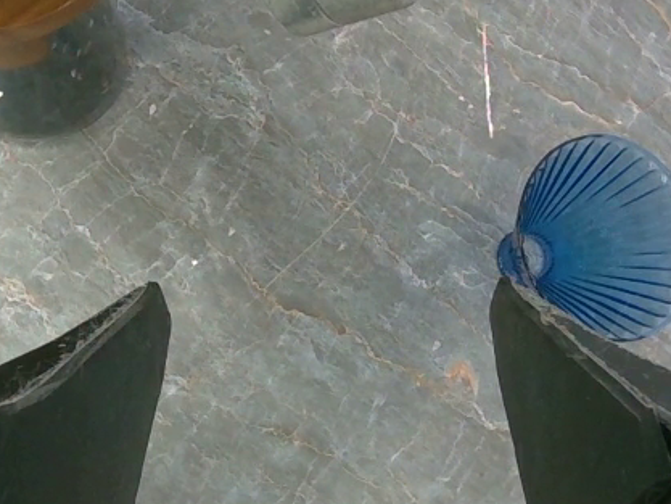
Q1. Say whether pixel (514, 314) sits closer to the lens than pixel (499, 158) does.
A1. yep

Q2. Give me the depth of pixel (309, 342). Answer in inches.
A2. about 14.0in

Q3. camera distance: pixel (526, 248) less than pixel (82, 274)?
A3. nope

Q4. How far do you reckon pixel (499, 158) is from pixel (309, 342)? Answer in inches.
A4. about 5.9in

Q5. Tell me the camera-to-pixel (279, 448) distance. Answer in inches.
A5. about 13.6in

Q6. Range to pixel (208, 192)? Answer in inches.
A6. about 13.8in

